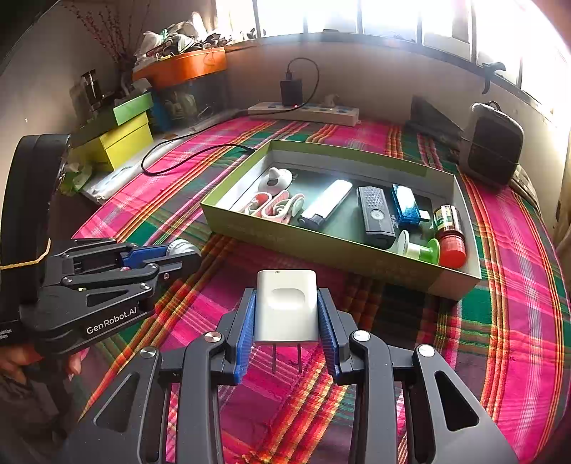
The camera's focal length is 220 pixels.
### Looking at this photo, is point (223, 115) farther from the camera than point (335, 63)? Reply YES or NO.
YES

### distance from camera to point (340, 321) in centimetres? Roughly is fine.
9 centimeters

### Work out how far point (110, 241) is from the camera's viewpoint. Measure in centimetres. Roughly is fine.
15 centimeters

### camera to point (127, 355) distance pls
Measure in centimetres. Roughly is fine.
13 centimeters

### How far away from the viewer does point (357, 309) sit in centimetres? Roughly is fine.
15 centimeters

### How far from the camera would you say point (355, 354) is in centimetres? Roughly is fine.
7 centimeters

